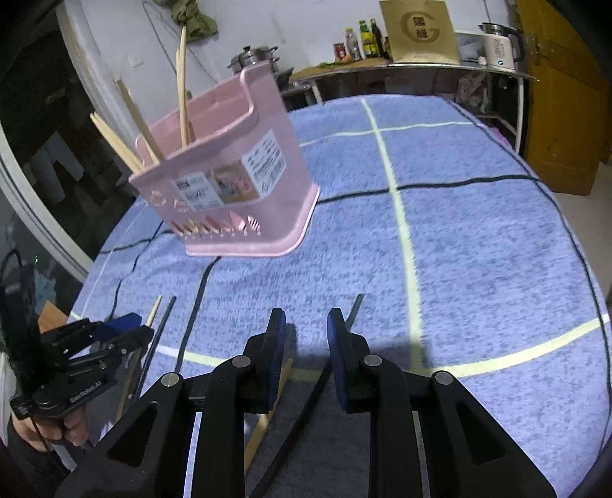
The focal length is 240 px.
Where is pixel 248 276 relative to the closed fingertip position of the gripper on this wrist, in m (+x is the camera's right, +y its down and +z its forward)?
(-0.046, -0.021, 0.058)

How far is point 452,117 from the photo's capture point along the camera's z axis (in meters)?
0.262

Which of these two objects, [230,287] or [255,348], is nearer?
[255,348]

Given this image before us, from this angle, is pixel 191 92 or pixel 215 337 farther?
pixel 191 92

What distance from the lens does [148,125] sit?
856mm

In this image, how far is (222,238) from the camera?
0.205 meters

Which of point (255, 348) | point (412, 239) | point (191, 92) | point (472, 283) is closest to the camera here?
point (255, 348)

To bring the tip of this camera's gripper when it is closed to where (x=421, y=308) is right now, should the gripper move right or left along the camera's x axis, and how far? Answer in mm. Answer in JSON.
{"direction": "right", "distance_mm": 68}

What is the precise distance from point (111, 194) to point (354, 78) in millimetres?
3433

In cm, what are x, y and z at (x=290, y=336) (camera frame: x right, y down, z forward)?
(-0.8, 5.0, 14.2)

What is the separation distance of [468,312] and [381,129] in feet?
0.902

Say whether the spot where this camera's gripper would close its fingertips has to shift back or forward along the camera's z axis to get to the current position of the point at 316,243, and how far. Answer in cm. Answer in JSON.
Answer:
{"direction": "forward", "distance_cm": 5.5}

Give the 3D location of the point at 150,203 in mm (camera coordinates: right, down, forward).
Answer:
(-151, -52, 192)

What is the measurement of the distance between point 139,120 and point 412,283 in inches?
8.08

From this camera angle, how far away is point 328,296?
152 millimetres

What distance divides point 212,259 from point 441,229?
202mm

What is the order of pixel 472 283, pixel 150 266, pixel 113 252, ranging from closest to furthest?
1. pixel 472 283
2. pixel 150 266
3. pixel 113 252

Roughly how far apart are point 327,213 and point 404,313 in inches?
4.41

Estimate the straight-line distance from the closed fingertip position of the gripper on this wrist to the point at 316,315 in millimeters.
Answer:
18

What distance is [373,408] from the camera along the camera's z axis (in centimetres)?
6.3

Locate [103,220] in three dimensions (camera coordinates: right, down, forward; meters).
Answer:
(-2.919, -0.534, 2.463)

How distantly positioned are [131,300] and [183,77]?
0.812ft

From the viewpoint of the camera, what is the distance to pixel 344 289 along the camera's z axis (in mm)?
151

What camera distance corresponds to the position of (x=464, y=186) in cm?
16.9

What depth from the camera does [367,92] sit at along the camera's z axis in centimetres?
105.3

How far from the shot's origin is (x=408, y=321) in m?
0.122

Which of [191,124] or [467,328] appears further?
[191,124]
